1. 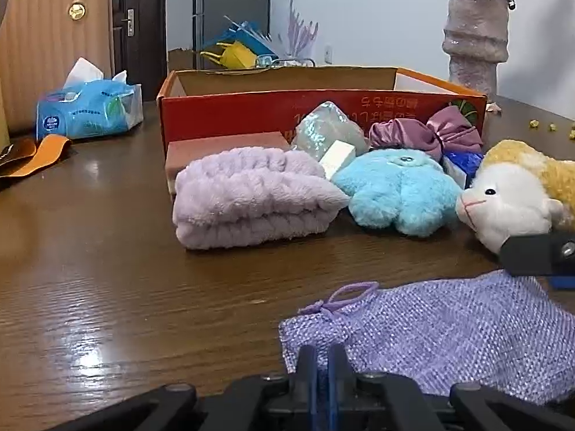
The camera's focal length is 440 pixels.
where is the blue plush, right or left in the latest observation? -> Right
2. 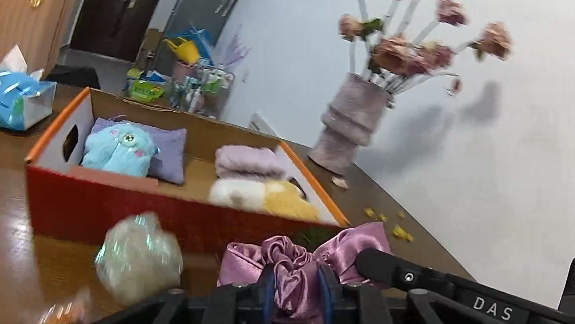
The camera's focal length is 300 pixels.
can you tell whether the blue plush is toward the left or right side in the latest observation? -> Left
